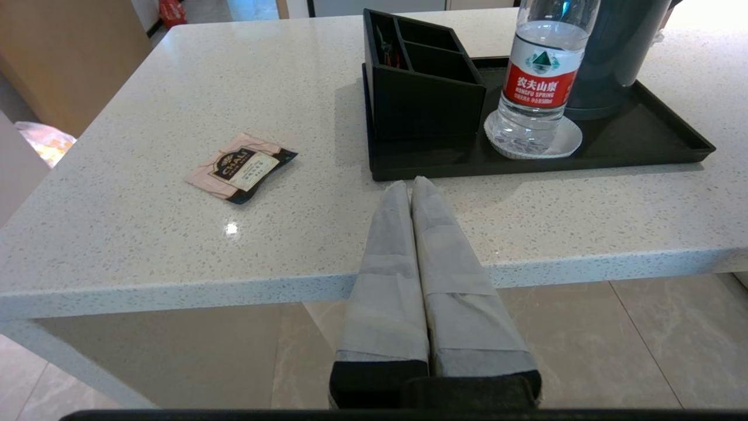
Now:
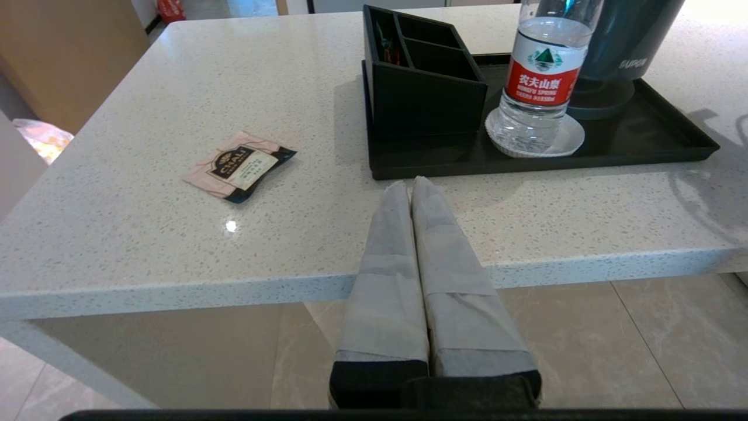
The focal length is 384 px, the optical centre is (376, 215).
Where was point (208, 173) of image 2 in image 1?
[210, 175]
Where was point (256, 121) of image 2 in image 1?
[258, 124]
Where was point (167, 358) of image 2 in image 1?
[168, 358]
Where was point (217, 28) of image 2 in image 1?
[218, 31]
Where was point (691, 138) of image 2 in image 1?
[687, 140]
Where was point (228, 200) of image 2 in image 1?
[230, 201]
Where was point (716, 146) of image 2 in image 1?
[712, 148]
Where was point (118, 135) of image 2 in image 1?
[121, 137]
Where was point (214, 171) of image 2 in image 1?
[216, 172]
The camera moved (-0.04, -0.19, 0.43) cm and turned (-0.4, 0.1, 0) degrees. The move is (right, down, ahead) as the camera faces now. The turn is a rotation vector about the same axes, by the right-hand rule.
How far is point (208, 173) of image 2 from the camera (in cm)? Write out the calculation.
Same point in image 1: (210, 175)
Lens distortion: small
With the camera's turn undone = (210, 175) rotated by (0.4, -0.1, 0) degrees = (209, 172)
Shift in x = 209 - 208 = 1 px, too small to triangulate
Depth by eye ≈ 39.4 cm
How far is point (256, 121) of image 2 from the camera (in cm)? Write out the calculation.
Same point in image 1: (258, 124)
Lens distortion: small
With the camera's turn undone = (258, 124) rotated by (0.4, -0.1, 0) degrees = (257, 121)
Shift in x = 257 - 256 = 1 px, too small to triangulate
Depth by eye ≈ 46.9 cm
